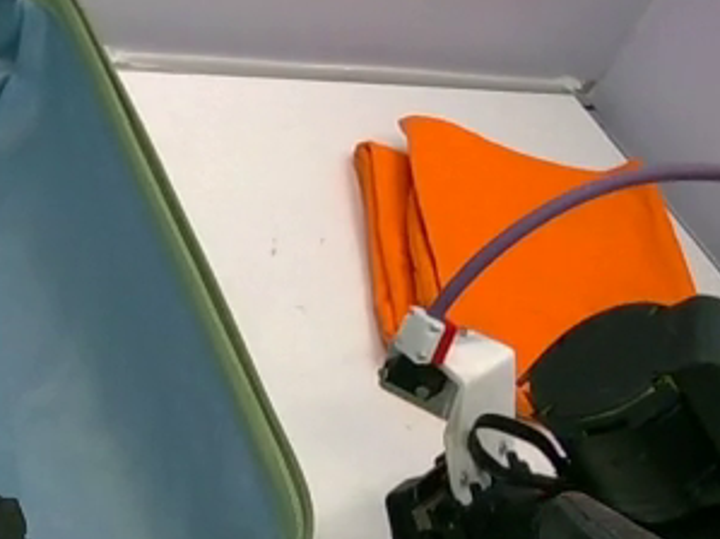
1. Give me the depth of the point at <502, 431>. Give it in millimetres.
383 millimetres, roughly.
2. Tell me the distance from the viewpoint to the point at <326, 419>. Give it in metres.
Roughly 0.566 metres from the viewpoint.
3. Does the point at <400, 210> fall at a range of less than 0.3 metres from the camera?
No
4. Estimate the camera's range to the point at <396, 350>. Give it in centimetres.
Roughly 40.0 centimetres from the viewpoint.
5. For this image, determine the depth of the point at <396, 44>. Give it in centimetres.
Its depth is about 91.6 centimetres.
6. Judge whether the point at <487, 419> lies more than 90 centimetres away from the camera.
No
